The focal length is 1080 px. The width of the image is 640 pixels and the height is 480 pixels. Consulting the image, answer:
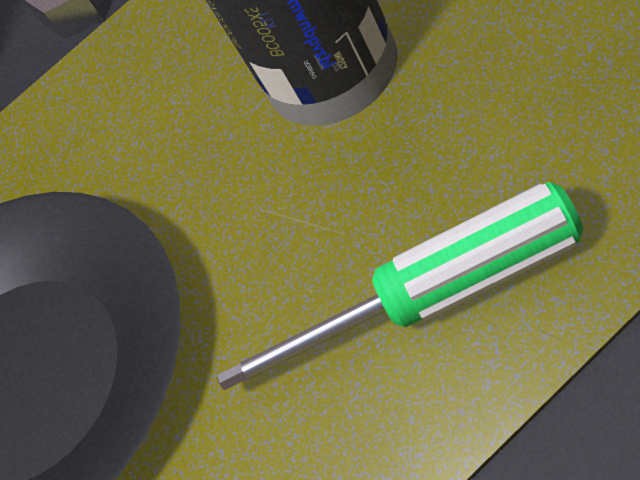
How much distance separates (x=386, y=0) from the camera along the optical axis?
0.48 meters

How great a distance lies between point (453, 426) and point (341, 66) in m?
0.15

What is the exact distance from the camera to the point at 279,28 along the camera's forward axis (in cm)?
40.2

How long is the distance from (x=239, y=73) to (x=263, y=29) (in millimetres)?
83

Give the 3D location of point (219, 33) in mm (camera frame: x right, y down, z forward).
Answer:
(-47, -96, 503)

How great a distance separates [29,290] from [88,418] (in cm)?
7.3

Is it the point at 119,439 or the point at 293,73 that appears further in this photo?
the point at 293,73

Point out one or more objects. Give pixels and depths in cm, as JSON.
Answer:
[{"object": "screwdriver", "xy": [445, 271], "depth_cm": 36.8}]

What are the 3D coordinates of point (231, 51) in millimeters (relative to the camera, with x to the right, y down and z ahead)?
(-41, -86, 494)

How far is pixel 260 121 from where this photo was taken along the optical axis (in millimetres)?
466

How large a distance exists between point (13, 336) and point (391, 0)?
0.713 feet

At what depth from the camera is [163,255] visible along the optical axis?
0.42 meters

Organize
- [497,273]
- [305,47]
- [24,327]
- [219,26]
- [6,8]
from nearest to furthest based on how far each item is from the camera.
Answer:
[497,273], [305,47], [24,327], [219,26], [6,8]

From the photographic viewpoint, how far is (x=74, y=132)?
1.651ft

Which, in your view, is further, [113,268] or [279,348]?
[113,268]

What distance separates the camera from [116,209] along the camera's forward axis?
44.2 centimetres

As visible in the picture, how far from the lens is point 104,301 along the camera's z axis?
1.440ft

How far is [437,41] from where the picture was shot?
1.489 feet
